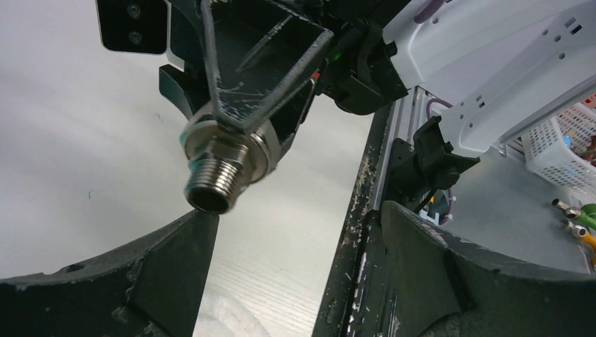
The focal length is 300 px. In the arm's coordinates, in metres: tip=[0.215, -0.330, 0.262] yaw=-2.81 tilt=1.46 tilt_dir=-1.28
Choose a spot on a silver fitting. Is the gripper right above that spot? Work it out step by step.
Silver fitting: pixel (232, 159)
Where the gripper would land: (228, 295)
Offset right in the picture ≈ -0.037 m
Offset up in the picture ≈ 0.000 m
Picture right, in the arm's axes = (cos(yaw), sin(yaw)) = (cos(-2.81), sin(-2.81)) = (-0.946, -0.326)
Picture up, in the arm's axes = (-sin(yaw), cos(yaw)) = (0.326, -0.946)
Move = offset right × picture right + offset up × picture up = -0.037 × (-0.946, -0.326) + 0.000 × (0.326, -0.946) = (0.035, 0.012) m
New position = tip + move = (0.215, -0.330) + (0.035, 0.012) = (0.250, -0.318) m
Length of the move = √(0.035² + 0.012²) = 0.037 m
Lined up (within 0.02 m)? 0.037 ≥ 0.02, so no
